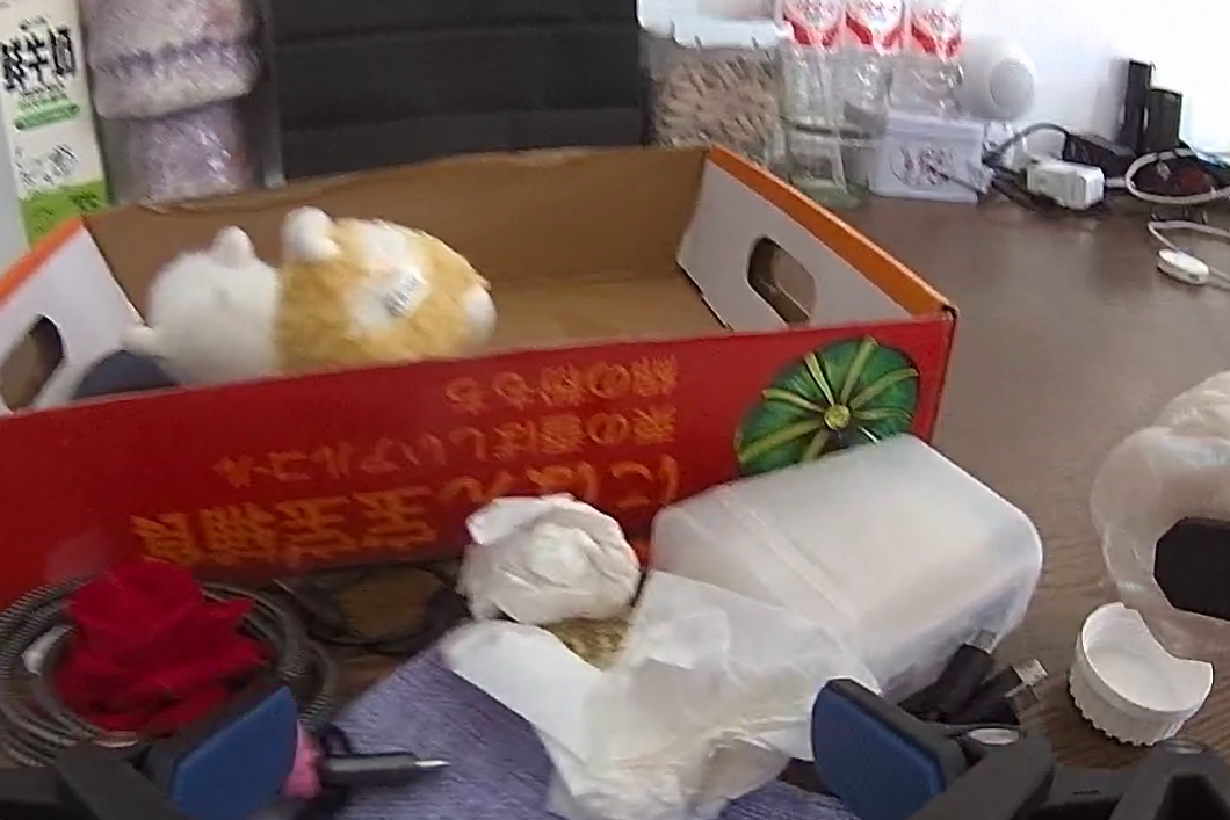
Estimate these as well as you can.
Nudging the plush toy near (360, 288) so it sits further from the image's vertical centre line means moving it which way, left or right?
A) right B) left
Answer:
B
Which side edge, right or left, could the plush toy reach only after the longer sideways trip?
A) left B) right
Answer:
B
